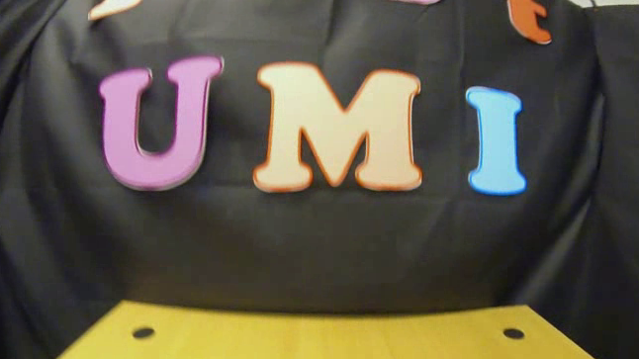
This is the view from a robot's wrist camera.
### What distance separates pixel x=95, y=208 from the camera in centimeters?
62.2 cm

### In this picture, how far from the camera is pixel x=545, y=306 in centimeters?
65.0 cm

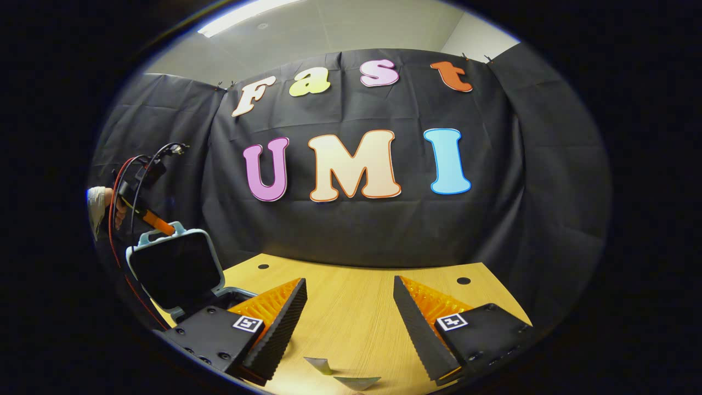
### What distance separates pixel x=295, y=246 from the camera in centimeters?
76.9 cm

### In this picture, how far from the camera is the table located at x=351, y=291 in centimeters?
53.5 cm

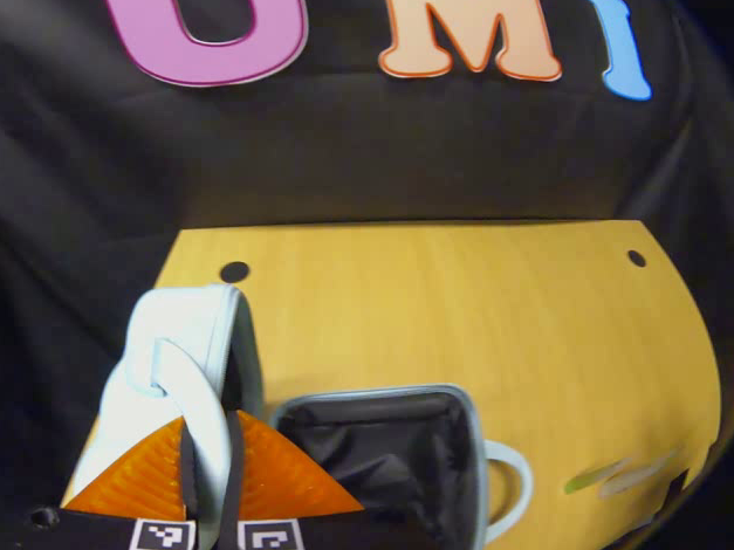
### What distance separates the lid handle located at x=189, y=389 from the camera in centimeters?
11.6 cm

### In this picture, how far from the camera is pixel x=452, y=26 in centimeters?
26.5 cm

